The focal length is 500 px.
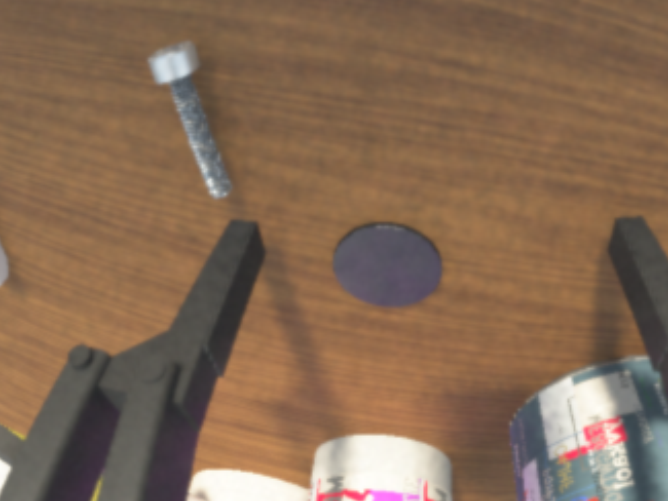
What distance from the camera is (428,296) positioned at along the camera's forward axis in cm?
12.2

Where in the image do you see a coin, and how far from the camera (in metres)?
(387,263), 0.115 metres

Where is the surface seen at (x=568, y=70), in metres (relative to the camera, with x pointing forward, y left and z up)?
(0.080, -0.043, 0.032)

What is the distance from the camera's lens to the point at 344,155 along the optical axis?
0.329 feet

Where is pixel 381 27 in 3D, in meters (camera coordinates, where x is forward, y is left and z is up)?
(0.082, -0.008, 0.039)

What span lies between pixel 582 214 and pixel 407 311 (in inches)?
1.97

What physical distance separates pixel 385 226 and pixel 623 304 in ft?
0.222

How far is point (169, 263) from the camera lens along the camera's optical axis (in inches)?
5.18

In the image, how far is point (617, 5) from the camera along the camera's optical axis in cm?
7.0

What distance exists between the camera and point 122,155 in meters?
0.112

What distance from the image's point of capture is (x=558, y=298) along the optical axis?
0.117 meters

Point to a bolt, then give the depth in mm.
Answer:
[190,109], 93 mm

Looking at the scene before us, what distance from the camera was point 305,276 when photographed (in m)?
0.125

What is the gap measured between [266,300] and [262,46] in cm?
6.8

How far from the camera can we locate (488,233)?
107 mm
